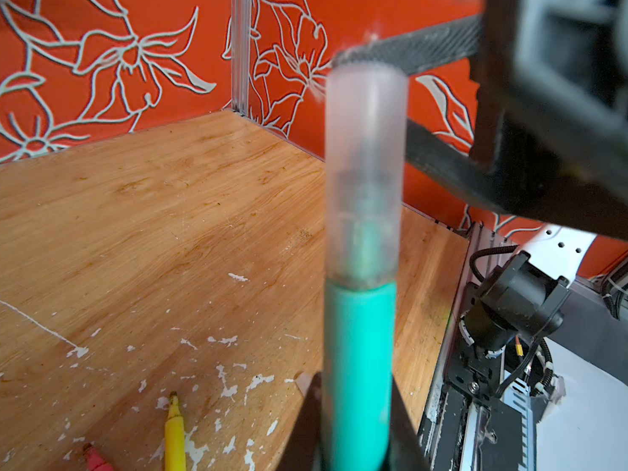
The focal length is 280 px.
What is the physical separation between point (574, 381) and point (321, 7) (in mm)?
805

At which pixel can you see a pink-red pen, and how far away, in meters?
[101,468], 0.263 meters

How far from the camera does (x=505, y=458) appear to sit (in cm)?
31.0

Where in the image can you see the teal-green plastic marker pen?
(360, 353)

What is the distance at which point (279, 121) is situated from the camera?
2.718 feet

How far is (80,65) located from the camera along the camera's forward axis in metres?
0.547

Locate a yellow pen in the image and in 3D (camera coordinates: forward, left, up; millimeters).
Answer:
(175,437), at (281, 123, -170)

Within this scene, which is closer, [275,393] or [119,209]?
[275,393]

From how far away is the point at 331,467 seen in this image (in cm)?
6.3

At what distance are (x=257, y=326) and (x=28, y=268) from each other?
0.281 meters

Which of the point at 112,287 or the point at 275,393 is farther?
the point at 112,287

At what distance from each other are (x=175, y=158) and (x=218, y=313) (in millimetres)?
356

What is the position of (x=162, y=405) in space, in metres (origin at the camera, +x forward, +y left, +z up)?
(0.308, 0.147, -0.156)

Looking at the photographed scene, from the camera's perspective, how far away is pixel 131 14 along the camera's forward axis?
1.851 ft

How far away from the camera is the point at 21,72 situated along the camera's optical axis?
0.496 metres

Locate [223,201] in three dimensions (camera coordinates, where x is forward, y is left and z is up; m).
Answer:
(0.537, 0.160, 0.060)

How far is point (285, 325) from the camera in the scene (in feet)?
1.267

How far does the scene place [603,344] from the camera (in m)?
0.442

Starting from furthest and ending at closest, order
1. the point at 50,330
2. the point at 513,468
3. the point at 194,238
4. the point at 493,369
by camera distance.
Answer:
the point at 194,238, the point at 493,369, the point at 50,330, the point at 513,468

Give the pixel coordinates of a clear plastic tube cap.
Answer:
[366, 156]

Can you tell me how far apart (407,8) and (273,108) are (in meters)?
0.424
